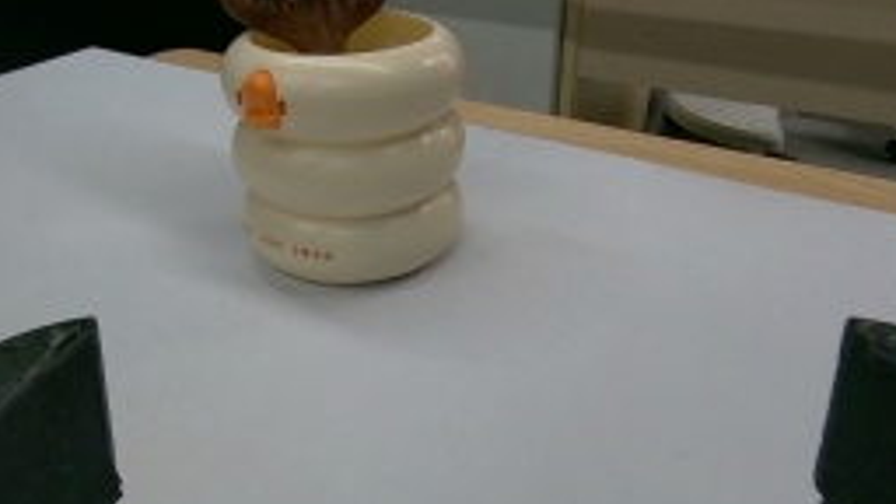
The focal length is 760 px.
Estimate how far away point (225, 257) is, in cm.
36.0
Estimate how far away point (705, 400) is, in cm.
26.6
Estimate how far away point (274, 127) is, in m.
0.291
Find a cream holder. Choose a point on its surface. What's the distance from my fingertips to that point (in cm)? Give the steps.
Where the fingertips would meet: at (454, 341), depth ~ 11.2 cm
Cream holder: at (348, 148), depth ~ 30.0 cm
Forward = object depth - fingertip depth = 30.0 - 11.2 = 18.8 cm
Right of the fingertips ~ -2.7 cm
Down from the fingertips ~ -6.5 cm
Total distance = sqrt(forward**2 + right**2 + down**2) = sqrt(18.8**2 + (-2.7)**2 + (-6.5)**2) = 20.1 cm
